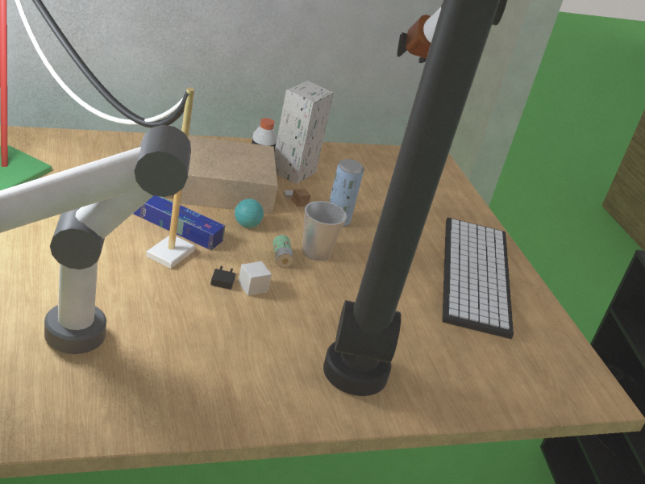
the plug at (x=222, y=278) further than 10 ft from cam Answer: No
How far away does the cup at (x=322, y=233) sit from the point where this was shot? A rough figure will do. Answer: 5 ft
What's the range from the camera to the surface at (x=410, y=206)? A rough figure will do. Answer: 4 ft
